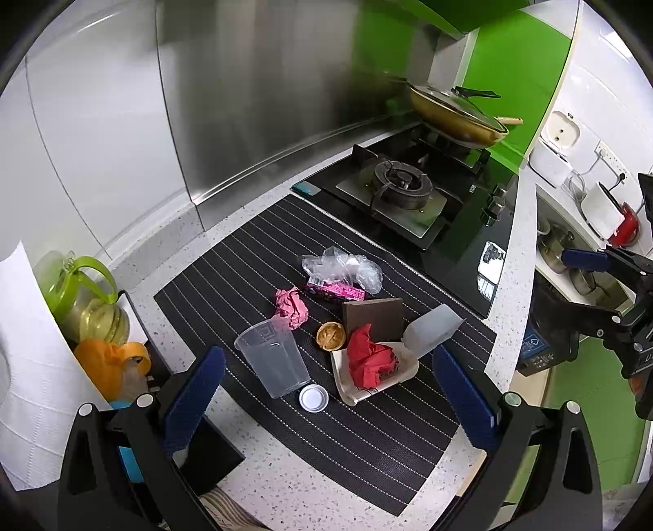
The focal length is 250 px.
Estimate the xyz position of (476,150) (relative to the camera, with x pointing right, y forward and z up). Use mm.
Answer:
(520, 697, 446)

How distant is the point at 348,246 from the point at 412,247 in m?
0.106

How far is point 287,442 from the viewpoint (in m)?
0.230

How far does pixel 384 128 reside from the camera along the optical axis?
2.084 ft

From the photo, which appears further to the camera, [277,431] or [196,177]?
[196,177]

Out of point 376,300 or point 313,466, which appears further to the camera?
point 376,300

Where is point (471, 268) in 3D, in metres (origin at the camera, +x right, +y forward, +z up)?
(0.248, 0.388, 0.015)

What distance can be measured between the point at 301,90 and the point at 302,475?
0.564 meters

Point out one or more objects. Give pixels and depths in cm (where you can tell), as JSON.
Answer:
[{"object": "crumpled red paper wad", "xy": [369, 362], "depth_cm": 23.5}, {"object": "crumpled pink paper ball", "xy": [292, 307], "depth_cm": 28.5}, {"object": "pink printed wrapper", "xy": [335, 290], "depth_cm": 30.9}, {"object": "small white round lid", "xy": [313, 397], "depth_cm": 25.9}, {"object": "wrinkled clear plastic bag", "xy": [345, 268]}, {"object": "beige paper tray", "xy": [382, 384], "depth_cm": 23.4}]

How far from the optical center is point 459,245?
16.32 inches

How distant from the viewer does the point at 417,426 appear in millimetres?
250

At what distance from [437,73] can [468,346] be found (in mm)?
901

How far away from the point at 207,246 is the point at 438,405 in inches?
15.97

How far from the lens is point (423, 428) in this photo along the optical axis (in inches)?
9.78

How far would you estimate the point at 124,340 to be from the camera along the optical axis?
253 millimetres

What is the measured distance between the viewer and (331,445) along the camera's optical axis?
0.764 feet

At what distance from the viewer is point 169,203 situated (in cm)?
30.3

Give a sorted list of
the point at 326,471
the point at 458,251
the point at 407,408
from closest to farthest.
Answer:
the point at 326,471
the point at 407,408
the point at 458,251
